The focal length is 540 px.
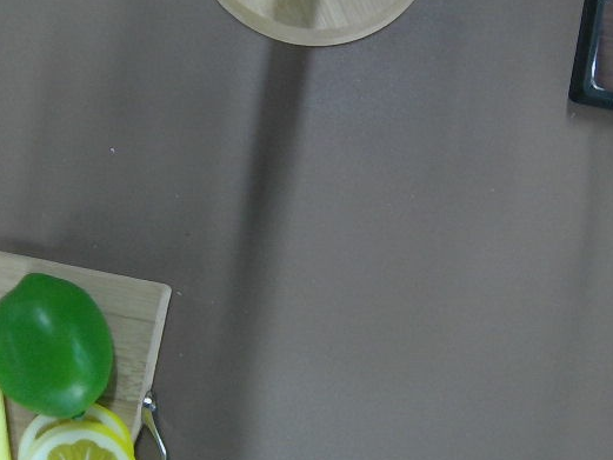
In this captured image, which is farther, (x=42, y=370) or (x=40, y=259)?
(x=40, y=259)

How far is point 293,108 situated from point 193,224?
0.09m

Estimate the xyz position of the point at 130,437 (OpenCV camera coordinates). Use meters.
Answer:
(-0.093, 0.110, 0.290)

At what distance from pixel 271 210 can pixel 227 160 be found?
0.127 feet

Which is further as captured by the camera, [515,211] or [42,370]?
[515,211]

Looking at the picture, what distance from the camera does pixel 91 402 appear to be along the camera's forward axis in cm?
26.9

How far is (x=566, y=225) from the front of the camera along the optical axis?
32.1 cm

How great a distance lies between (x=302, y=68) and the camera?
32.9cm

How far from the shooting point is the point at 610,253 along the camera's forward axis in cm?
31.9

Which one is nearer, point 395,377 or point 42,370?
point 42,370

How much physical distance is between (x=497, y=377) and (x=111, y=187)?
0.25m

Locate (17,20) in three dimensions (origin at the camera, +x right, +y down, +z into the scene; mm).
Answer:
(-169, -123, 331)

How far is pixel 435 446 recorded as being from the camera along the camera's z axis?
0.31 metres

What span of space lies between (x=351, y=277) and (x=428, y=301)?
48 millimetres

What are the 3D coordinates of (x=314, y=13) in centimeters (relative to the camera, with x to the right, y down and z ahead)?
(0.5, -12.5, 32.0)

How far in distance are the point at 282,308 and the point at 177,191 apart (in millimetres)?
92

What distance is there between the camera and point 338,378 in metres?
0.31

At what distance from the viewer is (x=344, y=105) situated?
0.33m

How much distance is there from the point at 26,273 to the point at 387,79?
23.3 centimetres

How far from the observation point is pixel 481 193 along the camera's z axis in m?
0.32

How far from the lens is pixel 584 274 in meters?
0.32
